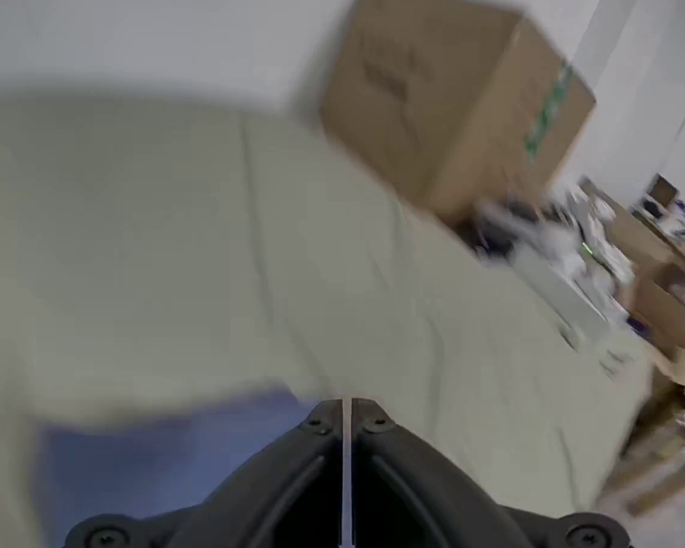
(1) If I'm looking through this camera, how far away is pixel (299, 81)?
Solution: The depth of pixel (299, 81) is 100.4 centimetres.
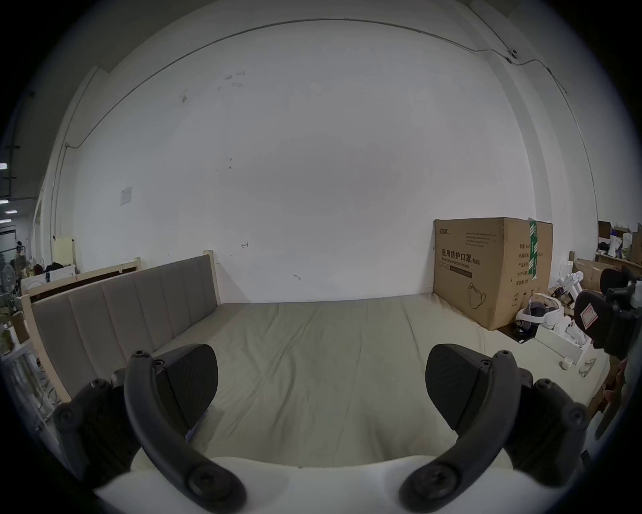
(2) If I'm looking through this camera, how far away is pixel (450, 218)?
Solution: The depth of pixel (450, 218) is 112.0 centimetres.
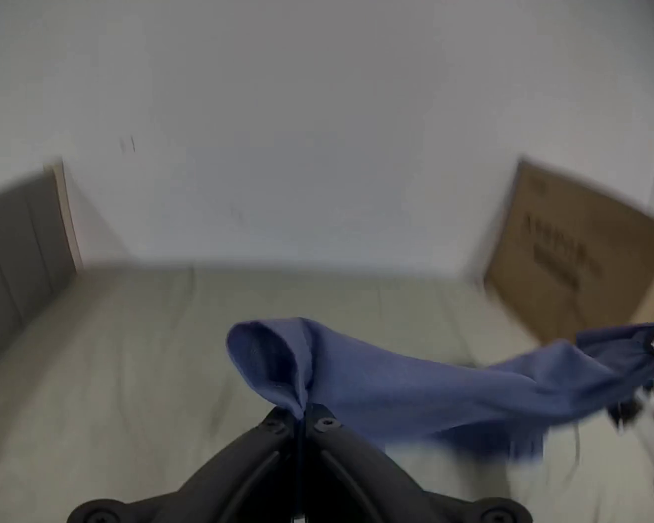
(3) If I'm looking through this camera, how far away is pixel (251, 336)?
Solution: The depth of pixel (251, 336) is 11.5 centimetres.
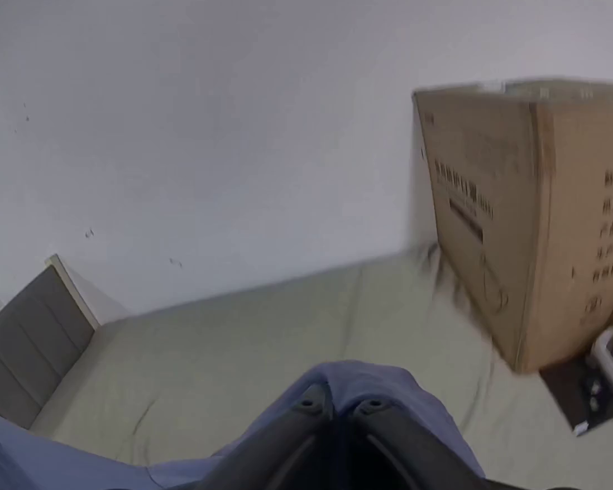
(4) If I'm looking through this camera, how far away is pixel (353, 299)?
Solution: The depth of pixel (353, 299) is 90.3 centimetres.
